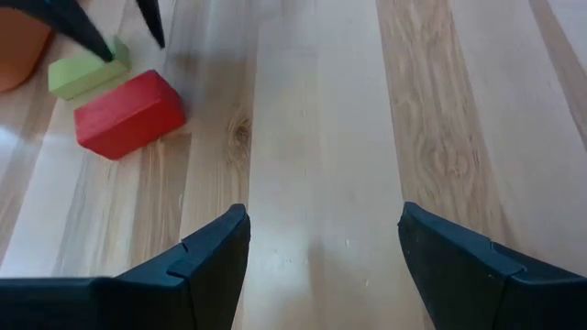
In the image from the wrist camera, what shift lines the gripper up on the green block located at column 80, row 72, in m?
0.181 metres to the left, 0.047 metres up.
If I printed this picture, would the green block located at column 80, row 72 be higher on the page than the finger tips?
Yes.
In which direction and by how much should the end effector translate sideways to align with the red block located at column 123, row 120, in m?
0.119 metres to the left.
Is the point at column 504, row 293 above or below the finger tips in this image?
Below.
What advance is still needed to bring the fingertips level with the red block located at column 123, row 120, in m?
0.088 metres.
